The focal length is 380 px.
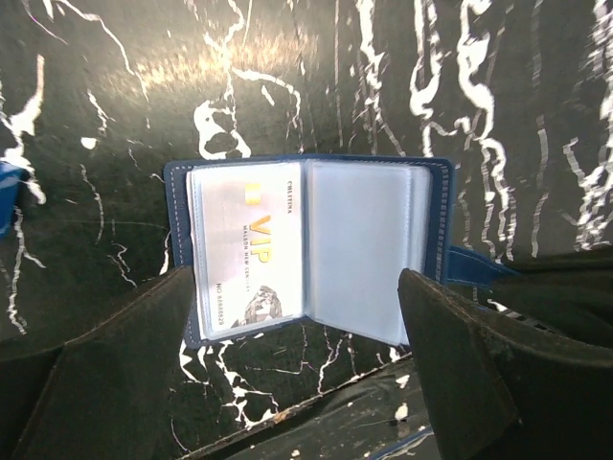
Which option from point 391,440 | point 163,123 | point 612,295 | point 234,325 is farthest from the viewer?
point 391,440

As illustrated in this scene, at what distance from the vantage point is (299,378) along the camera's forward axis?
253mm

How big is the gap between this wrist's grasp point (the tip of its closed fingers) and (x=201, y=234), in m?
0.063

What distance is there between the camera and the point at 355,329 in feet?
0.697

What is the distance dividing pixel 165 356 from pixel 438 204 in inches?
5.22

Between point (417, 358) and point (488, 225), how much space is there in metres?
0.186

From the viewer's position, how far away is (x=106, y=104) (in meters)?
0.174

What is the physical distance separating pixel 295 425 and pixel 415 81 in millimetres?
244

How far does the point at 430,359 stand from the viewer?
0.116m

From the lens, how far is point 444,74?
0.766 ft

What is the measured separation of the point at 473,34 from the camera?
0.234 metres

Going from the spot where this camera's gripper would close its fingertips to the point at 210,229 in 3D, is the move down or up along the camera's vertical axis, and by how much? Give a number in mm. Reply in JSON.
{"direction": "up", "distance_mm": 20}

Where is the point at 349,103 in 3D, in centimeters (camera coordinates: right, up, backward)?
(2.9, 7.4, -21.6)

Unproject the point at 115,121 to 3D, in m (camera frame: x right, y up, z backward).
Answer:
(-0.088, 0.053, -0.177)

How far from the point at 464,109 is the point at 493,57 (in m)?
0.039

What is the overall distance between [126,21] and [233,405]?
8.74 inches

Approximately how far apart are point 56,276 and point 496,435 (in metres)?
0.196

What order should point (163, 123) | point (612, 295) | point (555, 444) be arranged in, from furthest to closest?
point (163, 123) > point (612, 295) > point (555, 444)

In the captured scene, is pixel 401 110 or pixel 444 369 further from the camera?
pixel 401 110

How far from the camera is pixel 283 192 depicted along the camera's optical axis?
204 mm

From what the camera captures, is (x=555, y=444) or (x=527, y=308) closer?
(x=555, y=444)

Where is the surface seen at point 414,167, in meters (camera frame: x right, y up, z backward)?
(0.054, 0.031, -0.177)

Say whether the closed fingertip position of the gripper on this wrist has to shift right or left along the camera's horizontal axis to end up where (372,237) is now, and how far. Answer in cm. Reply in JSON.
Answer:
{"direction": "right", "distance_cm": 3.9}

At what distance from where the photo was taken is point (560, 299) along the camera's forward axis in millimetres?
144

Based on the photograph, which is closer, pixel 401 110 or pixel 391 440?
pixel 401 110

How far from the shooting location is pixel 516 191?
0.918ft

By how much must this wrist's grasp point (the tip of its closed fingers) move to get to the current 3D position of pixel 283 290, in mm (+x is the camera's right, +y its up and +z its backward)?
(-8, -15, -68)
